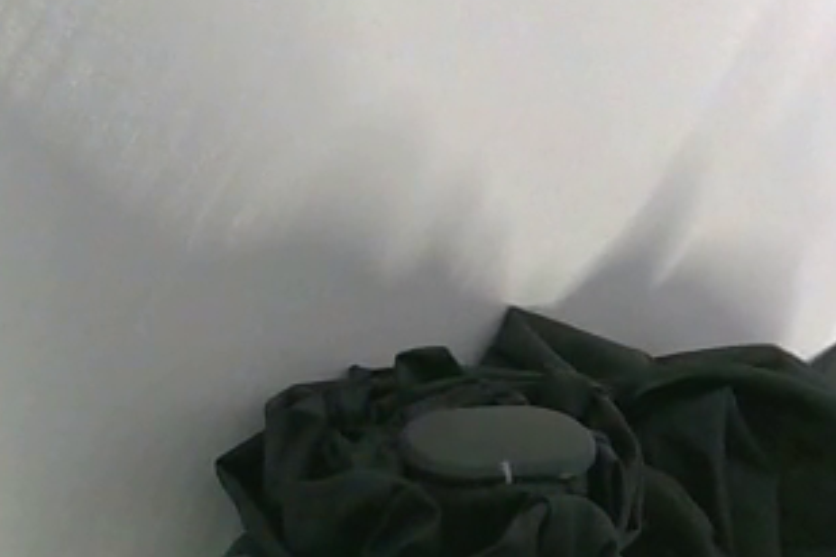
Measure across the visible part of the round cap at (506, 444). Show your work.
True size ≈ 2.5 cm
Opposite edges: (401, 444), (596, 444)
Size in pixels = 596 - 401 = 195 px
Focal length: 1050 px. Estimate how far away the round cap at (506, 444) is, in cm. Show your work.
Distance = focal length * true size / size in pixels = 1050 * 2.5 / 195 = 13.5 cm
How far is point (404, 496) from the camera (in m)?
0.13
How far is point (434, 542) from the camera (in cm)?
12.5
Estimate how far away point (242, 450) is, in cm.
13.9
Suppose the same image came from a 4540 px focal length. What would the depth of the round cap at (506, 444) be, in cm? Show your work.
Distance = focal length * true size / size in pixels = 4540 * 2.5 / 195 = 58.2 cm
